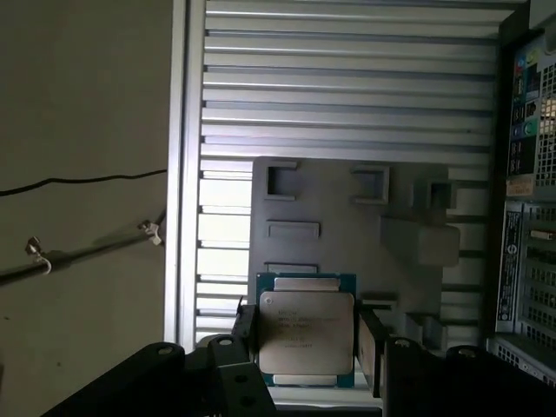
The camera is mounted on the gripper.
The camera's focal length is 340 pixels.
How far are the cpu at (306, 328) and the point at (425, 317) from each other in millimetres? Use a full sentence.

The vector from the cpu at (306, 328) to the point at (425, 317) has a length of 276 mm.

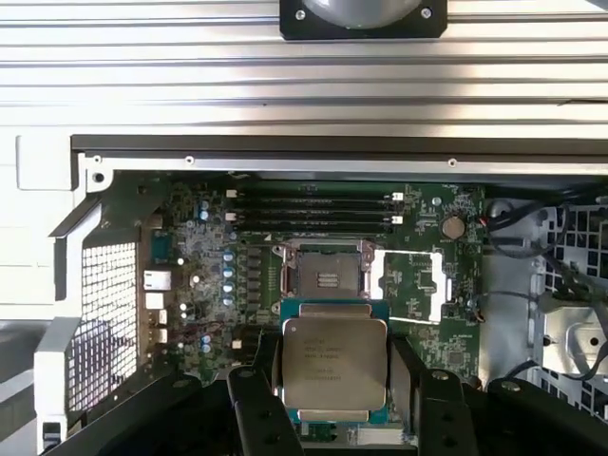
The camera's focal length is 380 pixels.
How far are the cpu at (335, 370) and the green motherboard at (418, 275) from each other in millimetres? Use a full sentence.

The vector from the cpu at (335, 370) to the green motherboard at (418, 275) has a length of 216 mm.

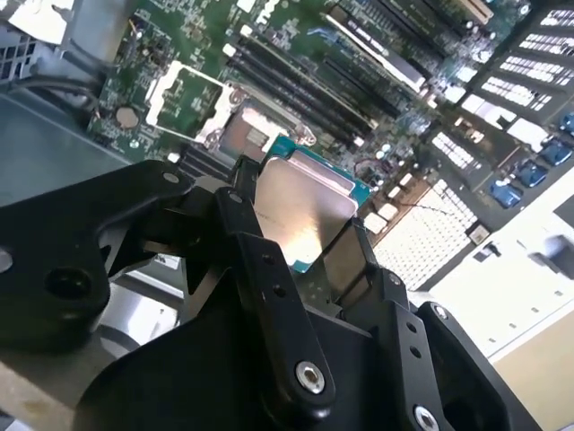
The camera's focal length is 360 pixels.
How far are the point at (486, 279) and the point at (459, 20) from each other in millimetres? Use a full sentence.

The vector from the point at (486, 279) to the point at (459, 20) has a length of 346 mm.

